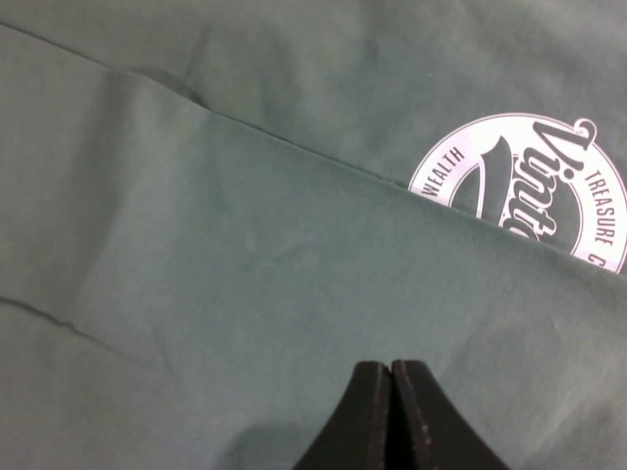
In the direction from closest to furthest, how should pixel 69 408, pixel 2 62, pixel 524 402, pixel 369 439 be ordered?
pixel 369 439 → pixel 524 402 → pixel 69 408 → pixel 2 62

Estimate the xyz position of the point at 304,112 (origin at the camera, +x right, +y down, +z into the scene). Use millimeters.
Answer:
(-4, -50, 250)

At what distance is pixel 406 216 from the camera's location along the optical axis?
0.233 m

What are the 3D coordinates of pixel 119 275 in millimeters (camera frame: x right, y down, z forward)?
(-77, 16, 252)

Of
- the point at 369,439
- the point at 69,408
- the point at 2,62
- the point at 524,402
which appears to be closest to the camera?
the point at 369,439

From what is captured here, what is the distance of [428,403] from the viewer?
0.307 feet

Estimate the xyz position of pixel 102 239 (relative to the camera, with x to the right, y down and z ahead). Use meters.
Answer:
(-0.085, 0.002, 0.257)

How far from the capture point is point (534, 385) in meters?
0.211

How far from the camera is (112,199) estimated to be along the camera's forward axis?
0.851ft

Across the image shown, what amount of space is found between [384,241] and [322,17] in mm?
99

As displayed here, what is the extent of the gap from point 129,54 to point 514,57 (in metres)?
0.161

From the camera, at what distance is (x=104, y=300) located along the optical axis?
25.1 centimetres

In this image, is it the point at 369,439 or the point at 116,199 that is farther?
the point at 116,199

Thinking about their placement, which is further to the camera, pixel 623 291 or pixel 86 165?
pixel 86 165

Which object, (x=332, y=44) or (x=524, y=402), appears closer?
(x=524, y=402)

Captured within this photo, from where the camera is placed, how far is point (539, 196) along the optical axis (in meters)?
0.224

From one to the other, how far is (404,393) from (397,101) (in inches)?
6.59

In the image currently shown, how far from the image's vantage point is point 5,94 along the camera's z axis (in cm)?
28.0

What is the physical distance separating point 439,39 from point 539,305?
113 mm

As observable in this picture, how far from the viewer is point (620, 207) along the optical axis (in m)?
0.218

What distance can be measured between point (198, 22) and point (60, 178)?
0.088 meters

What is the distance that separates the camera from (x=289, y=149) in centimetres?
24.8

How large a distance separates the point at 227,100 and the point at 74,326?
11.0cm
